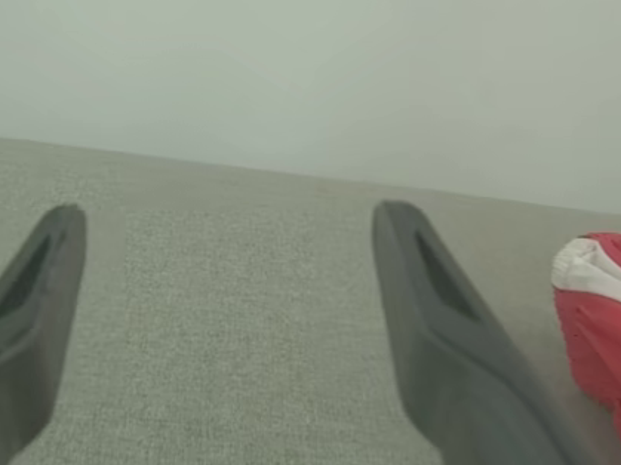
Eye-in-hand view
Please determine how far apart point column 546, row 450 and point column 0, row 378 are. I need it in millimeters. 58mm.
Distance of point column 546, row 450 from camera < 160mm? Yes.
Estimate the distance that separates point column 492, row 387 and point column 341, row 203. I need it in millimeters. 385mm.
